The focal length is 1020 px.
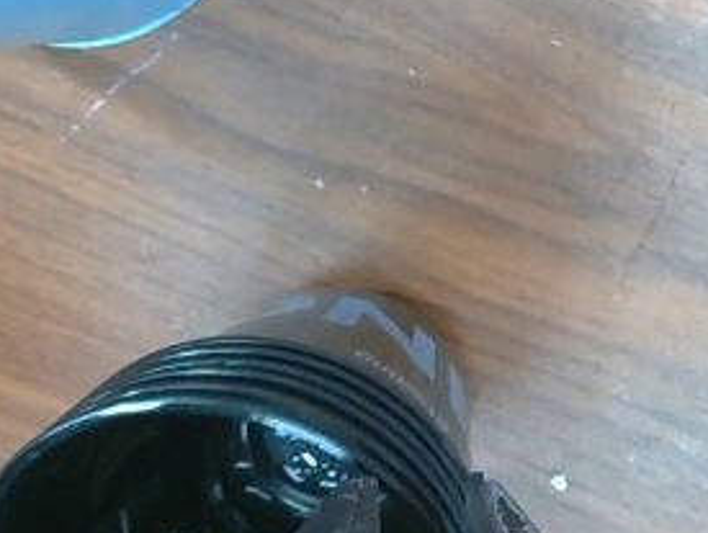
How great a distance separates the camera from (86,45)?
273mm

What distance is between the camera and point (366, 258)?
0.274 m

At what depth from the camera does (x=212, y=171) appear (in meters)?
0.277

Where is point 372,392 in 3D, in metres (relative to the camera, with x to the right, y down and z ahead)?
(0.003, 0.022, 0.175)

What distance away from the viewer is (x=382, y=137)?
266 millimetres

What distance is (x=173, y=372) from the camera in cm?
17.4

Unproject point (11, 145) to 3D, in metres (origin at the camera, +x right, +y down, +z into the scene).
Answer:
(-0.093, -0.032, 0.287)

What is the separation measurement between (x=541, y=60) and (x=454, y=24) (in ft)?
0.077

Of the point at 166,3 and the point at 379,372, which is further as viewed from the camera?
the point at 166,3

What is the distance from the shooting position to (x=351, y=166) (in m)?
0.269

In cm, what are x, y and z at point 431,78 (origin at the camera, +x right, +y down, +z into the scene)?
(2.0, -4.7, 26.0)

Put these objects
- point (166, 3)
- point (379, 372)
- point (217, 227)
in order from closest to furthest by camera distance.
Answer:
point (379, 372) < point (166, 3) < point (217, 227)

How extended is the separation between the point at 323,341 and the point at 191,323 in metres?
0.105

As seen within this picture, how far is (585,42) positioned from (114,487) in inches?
5.98

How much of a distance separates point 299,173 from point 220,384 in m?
0.116

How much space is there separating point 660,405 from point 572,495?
3.6 centimetres

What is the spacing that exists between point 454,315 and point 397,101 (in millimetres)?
58

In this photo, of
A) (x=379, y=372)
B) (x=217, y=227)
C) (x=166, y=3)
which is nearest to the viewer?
(x=379, y=372)

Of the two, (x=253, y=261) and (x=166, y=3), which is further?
(x=253, y=261)

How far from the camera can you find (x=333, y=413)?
0.164 m

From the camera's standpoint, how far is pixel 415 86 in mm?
261

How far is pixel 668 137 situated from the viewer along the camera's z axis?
0.825ft
